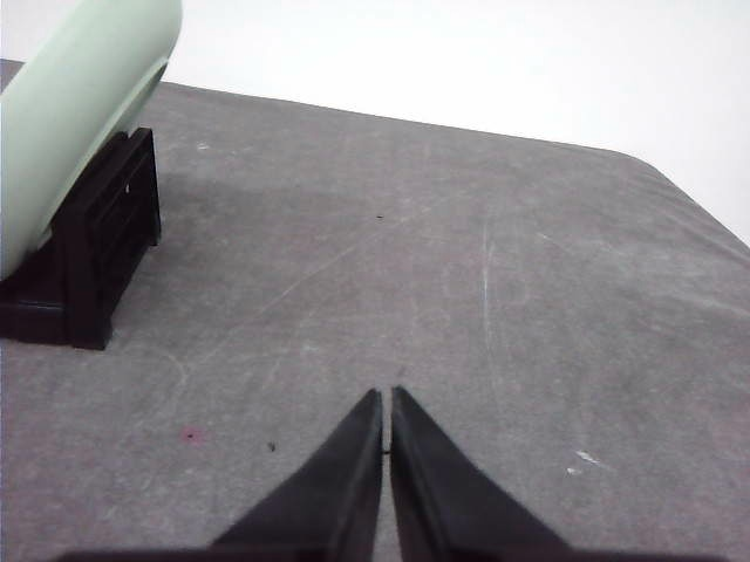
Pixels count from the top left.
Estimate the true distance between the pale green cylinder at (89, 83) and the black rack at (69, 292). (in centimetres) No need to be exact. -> The distance is about 11 cm.
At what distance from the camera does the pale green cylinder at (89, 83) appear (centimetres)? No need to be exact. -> The depth is 20 cm.
